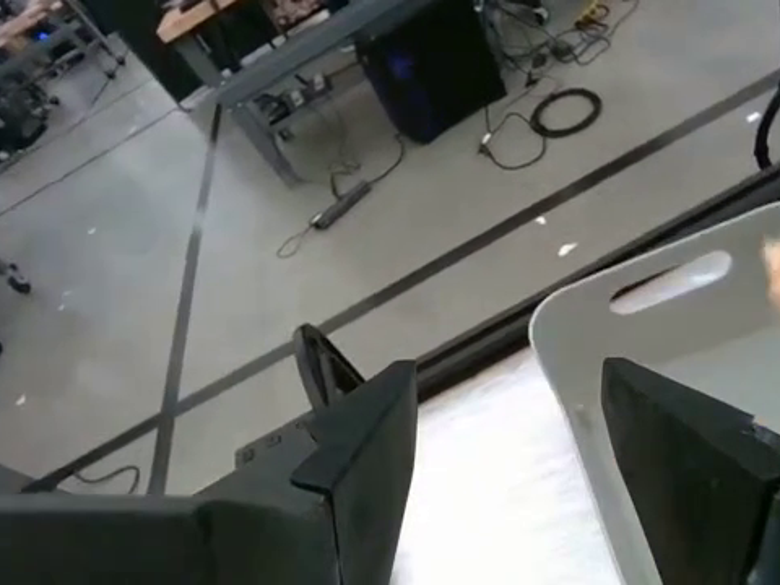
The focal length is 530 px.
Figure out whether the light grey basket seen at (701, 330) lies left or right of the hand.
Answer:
Right.
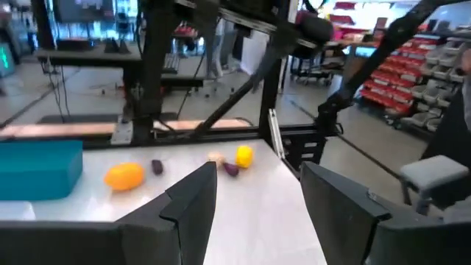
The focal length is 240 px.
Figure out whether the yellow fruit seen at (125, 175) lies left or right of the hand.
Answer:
Left.
